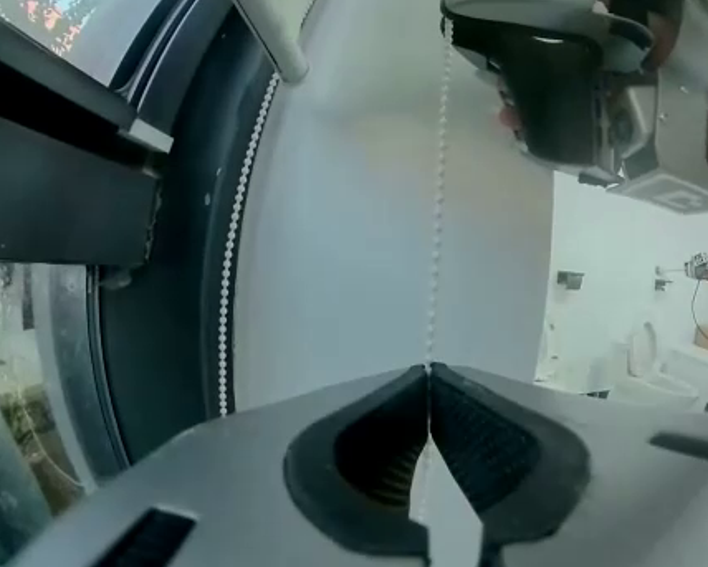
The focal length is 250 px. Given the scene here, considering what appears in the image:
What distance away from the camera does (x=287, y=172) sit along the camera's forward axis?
7.46 inches

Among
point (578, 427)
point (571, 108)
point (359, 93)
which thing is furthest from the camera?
point (359, 93)

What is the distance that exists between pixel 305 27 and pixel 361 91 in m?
0.106

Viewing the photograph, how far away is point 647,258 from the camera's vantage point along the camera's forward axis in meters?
1.141

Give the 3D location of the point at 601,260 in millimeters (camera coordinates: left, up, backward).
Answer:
(-1817, 117, -1278)

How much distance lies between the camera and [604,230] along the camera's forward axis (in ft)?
4.112

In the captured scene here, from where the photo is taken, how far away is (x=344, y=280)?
0.643ft

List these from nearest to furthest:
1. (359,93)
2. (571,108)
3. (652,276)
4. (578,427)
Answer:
(578,427)
(571,108)
(359,93)
(652,276)

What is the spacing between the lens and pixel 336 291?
19.8 centimetres

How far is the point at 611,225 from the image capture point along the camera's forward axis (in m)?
1.232

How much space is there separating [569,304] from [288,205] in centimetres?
198.2

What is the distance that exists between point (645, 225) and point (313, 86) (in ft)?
8.494

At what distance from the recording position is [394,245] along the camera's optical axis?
185 mm

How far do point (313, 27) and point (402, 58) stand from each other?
10.0 cm

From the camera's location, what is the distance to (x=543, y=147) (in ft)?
0.322

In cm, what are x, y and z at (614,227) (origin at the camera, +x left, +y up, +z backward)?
(-197.9, 38.2, -122.3)

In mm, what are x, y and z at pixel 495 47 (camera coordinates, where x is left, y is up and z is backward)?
(-68, 127, -83)

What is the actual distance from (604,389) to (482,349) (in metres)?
2.279

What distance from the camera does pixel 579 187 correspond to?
1.289m

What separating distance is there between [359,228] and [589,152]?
16.1cm

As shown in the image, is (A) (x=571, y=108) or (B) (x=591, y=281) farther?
(B) (x=591, y=281)

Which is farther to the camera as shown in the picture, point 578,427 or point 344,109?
point 344,109

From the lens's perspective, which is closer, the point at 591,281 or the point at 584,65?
the point at 584,65
